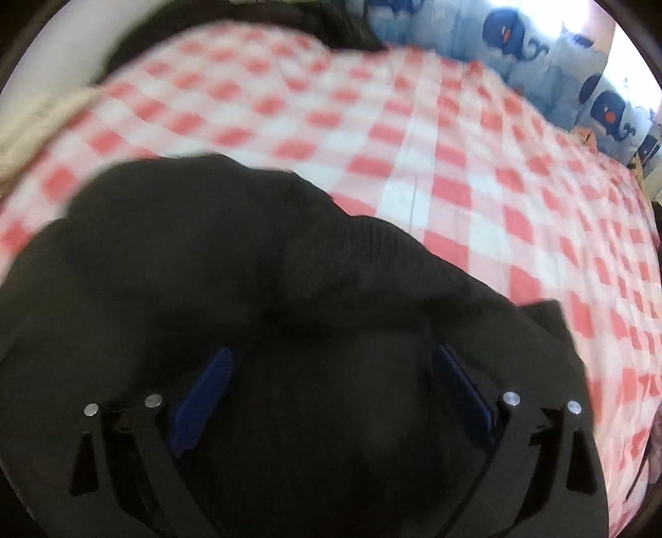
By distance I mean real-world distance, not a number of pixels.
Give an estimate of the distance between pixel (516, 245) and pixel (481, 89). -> 46.9 centimeters
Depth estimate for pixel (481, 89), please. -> 42.1 centimeters
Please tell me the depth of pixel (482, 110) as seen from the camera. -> 40.8 centimeters
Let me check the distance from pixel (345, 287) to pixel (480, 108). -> 56.9 centimeters
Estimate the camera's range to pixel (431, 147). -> 35.7 centimeters
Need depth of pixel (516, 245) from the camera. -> 26.9 centimeters
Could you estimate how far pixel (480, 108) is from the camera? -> 41.0 centimeters
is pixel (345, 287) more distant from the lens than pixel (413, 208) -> no
